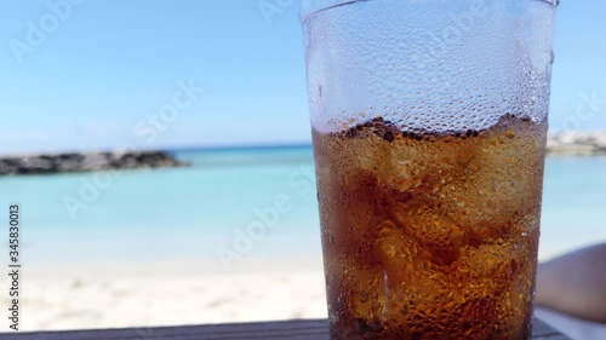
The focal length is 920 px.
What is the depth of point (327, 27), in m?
0.322
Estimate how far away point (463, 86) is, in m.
0.296
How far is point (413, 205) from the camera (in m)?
0.303
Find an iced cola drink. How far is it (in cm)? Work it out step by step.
Location: (430, 230)
Endpoints: (326, 264), (539, 196)
Size in pixels = sqrt((539 - 326)**2 + (264 - 196)**2) = 224 px
Actual size ~ 7.4 cm
Depth = focal length * actual size / size in pixels = 920 * 7.4 / 224 = 30.4 cm
